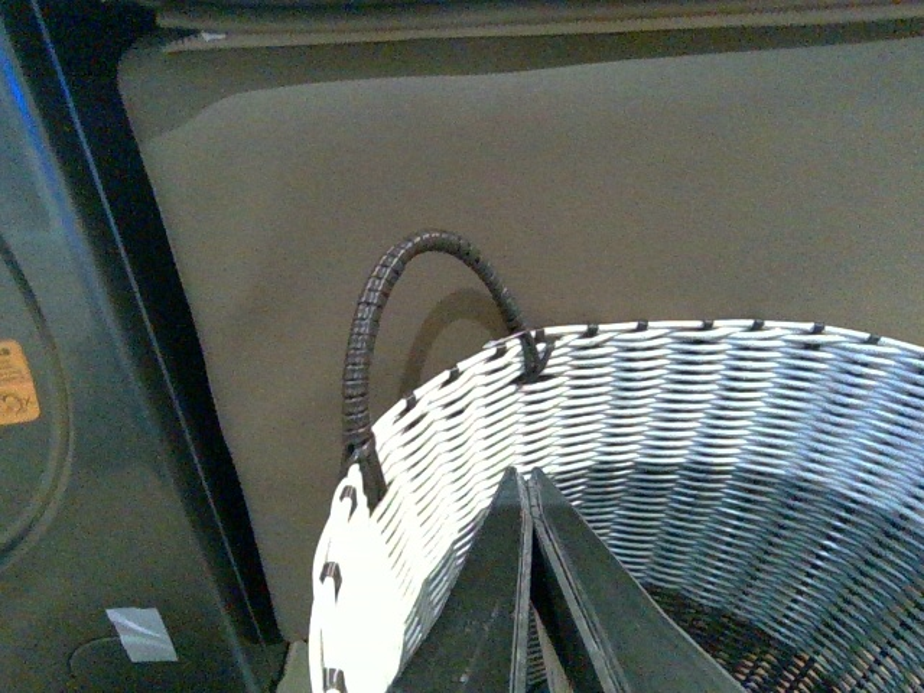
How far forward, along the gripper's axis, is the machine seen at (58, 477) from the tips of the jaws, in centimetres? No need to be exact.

Around 23 centimetres.

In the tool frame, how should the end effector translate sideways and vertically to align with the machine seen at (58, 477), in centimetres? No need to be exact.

29 centimetres left / 21 centimetres down.

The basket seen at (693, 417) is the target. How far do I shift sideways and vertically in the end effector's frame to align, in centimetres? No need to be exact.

15 centimetres right / 17 centimetres down.

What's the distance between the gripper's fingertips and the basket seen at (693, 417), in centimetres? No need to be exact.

Around 34 centimetres.

